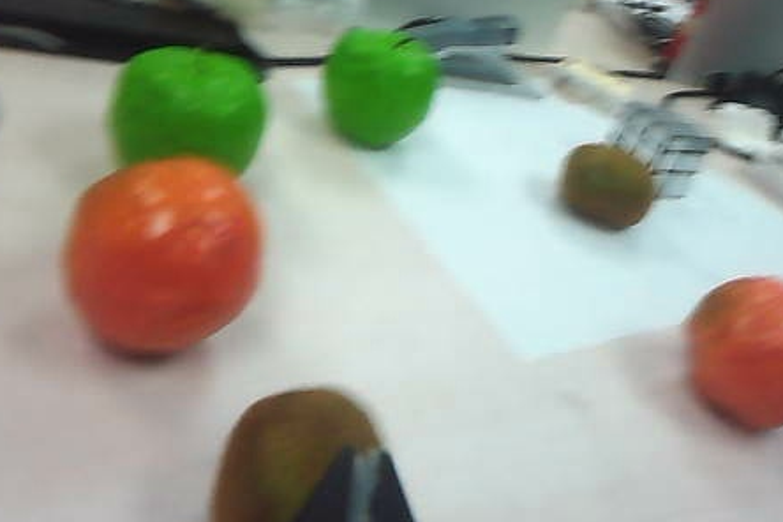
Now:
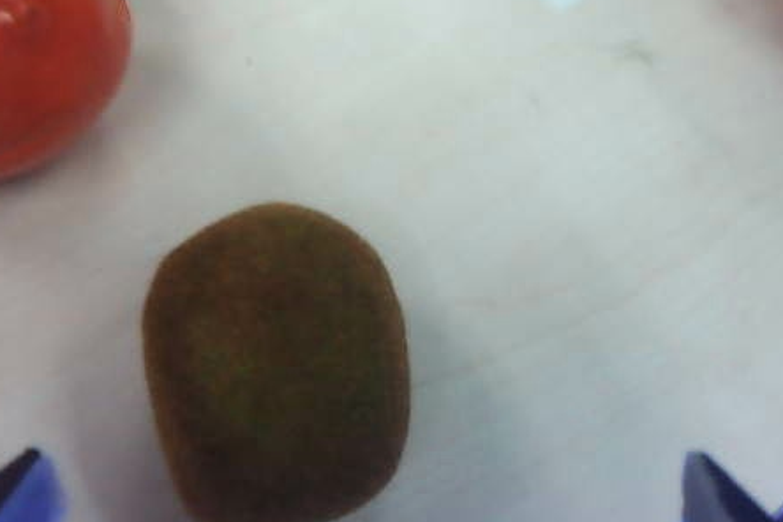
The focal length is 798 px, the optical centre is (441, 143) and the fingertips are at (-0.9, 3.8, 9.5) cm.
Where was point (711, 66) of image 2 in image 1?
[628, 423]
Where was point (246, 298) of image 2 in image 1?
[309, 417]
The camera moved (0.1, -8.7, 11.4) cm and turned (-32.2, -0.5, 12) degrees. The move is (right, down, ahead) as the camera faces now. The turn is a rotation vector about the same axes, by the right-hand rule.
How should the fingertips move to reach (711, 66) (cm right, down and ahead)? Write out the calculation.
Match in image 1: (628, 423)
Lens distortion: small
Corrected for the turn = (628, 423) rotated by (32.2, 0.5, -12) degrees = (638, -81)
Parallax in y = -81 - 66 = -147 px
Pixels from centre = -81 - 143 = -224 px
Depth = (focal length * move down - pixels from centre * move ahead) / parallax = (798 * (-8.7) - (-224) * 11.4) / (-147) = (-6942.6 - (-2553.6)) / (-147) = -4389 / (-147) = 29.9 cm
Right of the camera = (x - centre x) * depth / focal length = (711 - 441) * 29.9 / 798 = 10.1 cm
Down from the camera = (y - centre y) * depth / focal length = (66 - 143) * 29.9 / 798 = -2.9 cm
From the fingertips = (right, down, depth) - fingertips = (10.1, -2.9, 29.9) - (-0.9, 3.8, 9.5) = (11.0, -6.7, 20.4) cm
Between the fingers? no
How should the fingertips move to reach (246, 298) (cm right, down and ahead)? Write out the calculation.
Match in image 1: (309, 417)
Lens distortion: small
Corrected for the turn = (309, 417) rotated by (32.2, 0.5, -12) degrees = (332, -21)
Parallax in y = -21 - 298 = -319 px
Pixels from centre = -21 - 143 = -164 px
Depth = (focal length * move down - pixels from centre * move ahead) / parallax = (798 * (-8.7) - (-164) * 11.4) / (-319) = (-6942.6 - (-1869.6)) / (-319) = -5073 / (-319) = 15.9 cm
Right of the camera = (x - centre x) * depth / focal length = (246 - 441) * 15.9 / 798 = -3.9 cm
Down from the camera = (y - centre y) * depth / focal length = (298 - 143) * 15.9 / 798 = 3.1 cm
From the fingertips = (right, down, depth) - fingertips = (-3.9, 3.1, 15.9) - (-0.9, 3.8, 9.5) = (-3.0, -0.7, 6.4) cm
Between the fingers? no
